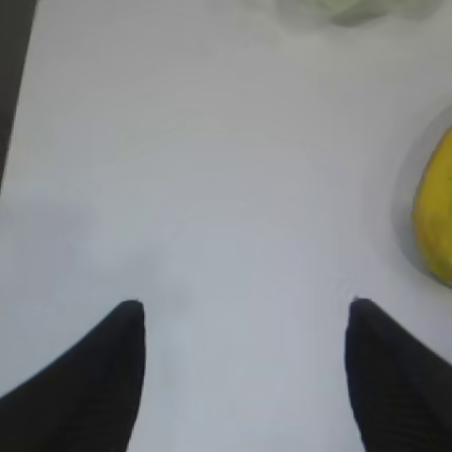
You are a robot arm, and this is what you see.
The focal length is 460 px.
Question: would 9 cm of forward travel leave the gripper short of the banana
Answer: yes

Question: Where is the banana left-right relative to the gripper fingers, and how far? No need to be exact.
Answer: right: 15 cm

